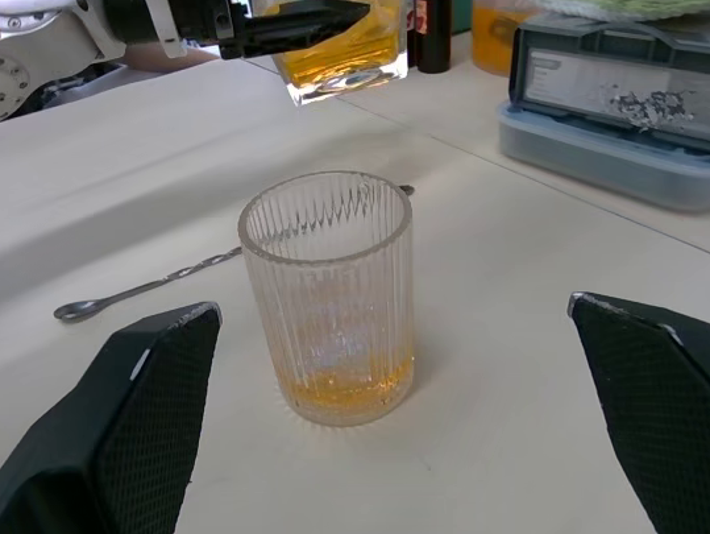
Q1. distance camera the surface at x=669, y=455
A1. 7.3 centimeters.

Q2. Can you tell me which is farther away, the surface at x=253, y=44 or the surface at x=286, y=249?
A2. The surface at x=253, y=44.

Q3. camera to the surface at x=611, y=139 distance pls
A3. 35.8 centimeters.

Q4. Is the distance from the camera to the surface at x=167, y=347 smaller than the distance from the camera to the surface at x=329, y=459? (Y/N)
A4. Y.

Q5. how far is it the surface at x=167, y=347 to the surface at x=253, y=44
A5. 27.3 centimeters.

